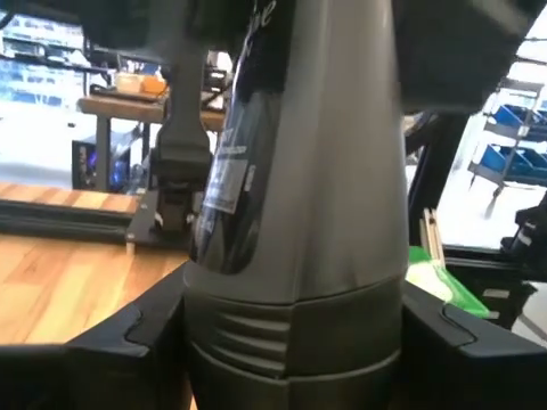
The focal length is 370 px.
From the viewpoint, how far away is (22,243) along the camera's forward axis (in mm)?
472

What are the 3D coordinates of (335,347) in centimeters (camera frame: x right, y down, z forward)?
(1.1, 2.5, 6.4)

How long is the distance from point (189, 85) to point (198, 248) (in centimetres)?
43.8

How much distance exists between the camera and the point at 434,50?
75 mm

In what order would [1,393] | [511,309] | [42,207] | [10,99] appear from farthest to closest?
[10,99]
[511,309]
[42,207]
[1,393]

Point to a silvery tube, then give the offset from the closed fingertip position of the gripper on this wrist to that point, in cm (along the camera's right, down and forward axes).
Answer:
(296, 228), offset (0.2, -1.6, -4.6)

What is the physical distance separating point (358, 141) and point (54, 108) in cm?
444.7

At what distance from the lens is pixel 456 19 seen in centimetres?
7.2

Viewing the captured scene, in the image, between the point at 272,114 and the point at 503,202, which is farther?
the point at 503,202

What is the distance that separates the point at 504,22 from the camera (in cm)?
7.0

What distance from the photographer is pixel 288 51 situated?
2.52 inches

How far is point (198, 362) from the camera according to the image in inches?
2.78

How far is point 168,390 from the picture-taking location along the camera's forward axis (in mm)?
64

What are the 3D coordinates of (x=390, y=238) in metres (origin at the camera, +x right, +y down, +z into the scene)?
(0.021, 0.006, 0.068)

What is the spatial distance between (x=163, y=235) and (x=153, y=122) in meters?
1.333

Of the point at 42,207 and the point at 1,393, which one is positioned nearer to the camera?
the point at 1,393

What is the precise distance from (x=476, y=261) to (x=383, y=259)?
0.660m

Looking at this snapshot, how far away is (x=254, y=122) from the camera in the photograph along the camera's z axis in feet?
0.223
